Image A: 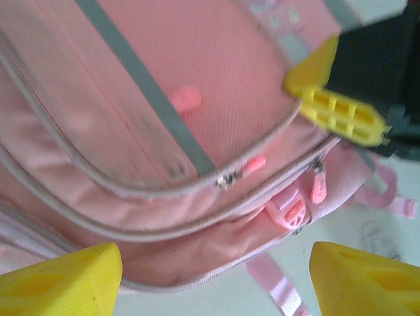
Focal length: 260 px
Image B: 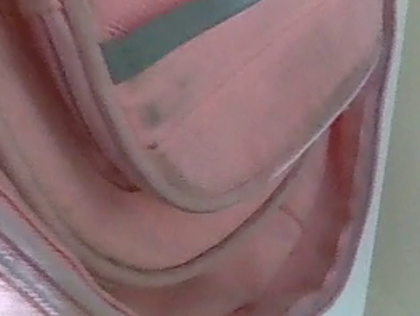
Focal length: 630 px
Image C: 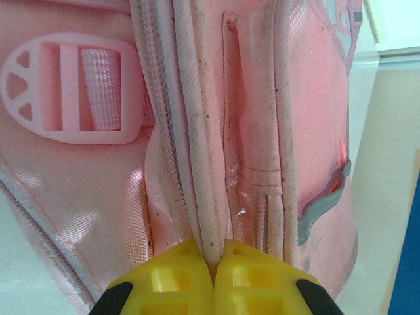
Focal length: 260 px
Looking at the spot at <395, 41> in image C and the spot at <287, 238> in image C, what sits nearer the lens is the spot at <287, 238> in image C.
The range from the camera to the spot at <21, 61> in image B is 0.126 m.
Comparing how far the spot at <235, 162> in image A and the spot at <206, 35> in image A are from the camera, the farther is the spot at <206, 35> in image A.
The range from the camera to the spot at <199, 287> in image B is 0.183 m.
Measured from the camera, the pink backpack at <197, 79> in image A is 0.161 m away.
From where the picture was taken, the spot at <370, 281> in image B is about 0.743 m away.
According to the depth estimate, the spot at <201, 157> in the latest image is 0.078 m from the camera.
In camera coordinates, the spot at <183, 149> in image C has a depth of 0.079 m.
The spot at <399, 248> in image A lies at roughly 0.345 m from the camera.
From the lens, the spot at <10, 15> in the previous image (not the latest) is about 0.123 m away.
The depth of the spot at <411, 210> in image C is 0.606 m.
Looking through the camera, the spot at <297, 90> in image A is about 0.154 m away.
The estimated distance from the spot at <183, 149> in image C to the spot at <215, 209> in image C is 0.021 m.
